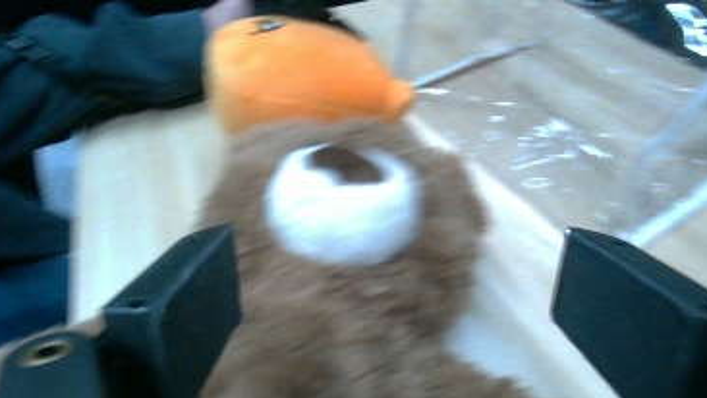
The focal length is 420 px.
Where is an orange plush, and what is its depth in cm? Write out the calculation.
Location: (298, 66)
Edge pixels: (206, 77), (383, 62)
Span in the image = √((383 − 206)² + (77 − 62)²) = 178 px
Real span ≈ 12.2 cm
Distance = focal length × real span / span in the image = 420 × 12.2 / 178 = 28.8 cm
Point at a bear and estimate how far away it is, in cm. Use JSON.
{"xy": [333, 385], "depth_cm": 13.6}
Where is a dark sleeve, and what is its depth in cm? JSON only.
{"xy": [33, 116], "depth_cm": 34.5}
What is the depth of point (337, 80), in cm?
27.2
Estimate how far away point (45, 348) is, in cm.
6.1
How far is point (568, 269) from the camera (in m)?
0.094
